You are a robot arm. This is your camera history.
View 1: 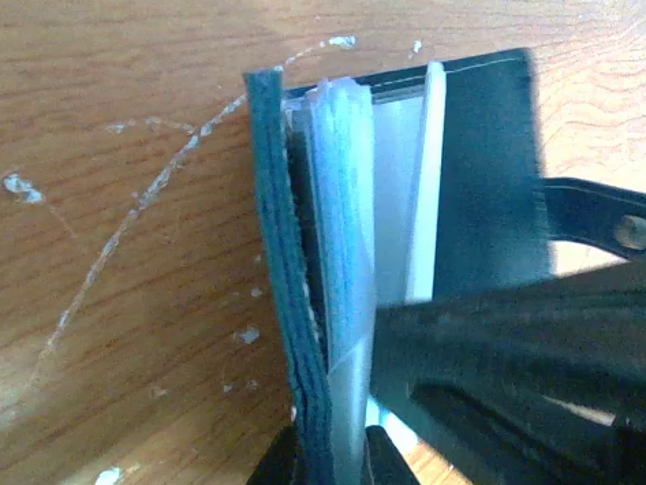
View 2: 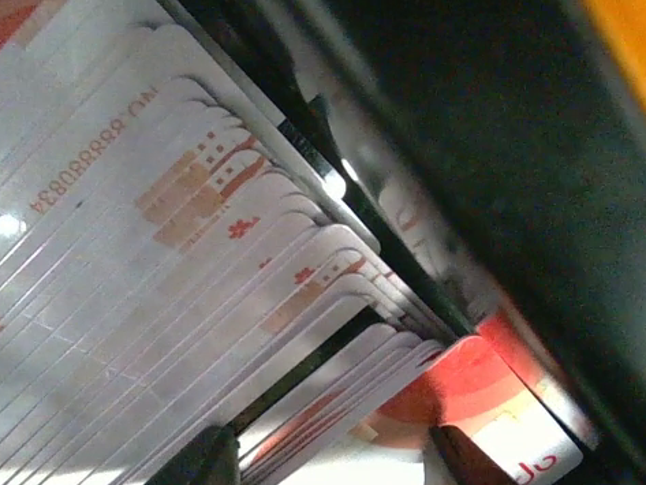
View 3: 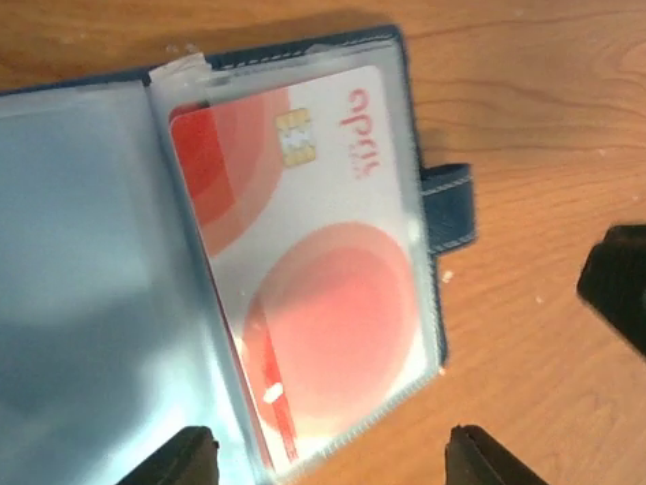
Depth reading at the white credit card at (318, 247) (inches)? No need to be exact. 5 inches
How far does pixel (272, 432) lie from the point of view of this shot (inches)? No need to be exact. 5 inches
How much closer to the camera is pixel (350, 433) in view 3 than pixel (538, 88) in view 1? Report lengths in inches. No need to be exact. 4 inches
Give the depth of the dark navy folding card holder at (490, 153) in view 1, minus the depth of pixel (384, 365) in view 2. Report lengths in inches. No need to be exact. 4 inches
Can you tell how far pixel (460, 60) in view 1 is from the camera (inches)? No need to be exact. 7 inches
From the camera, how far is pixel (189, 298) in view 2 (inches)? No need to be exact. 3 inches
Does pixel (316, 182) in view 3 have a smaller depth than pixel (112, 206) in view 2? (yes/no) no
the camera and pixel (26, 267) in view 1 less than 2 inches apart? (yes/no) no
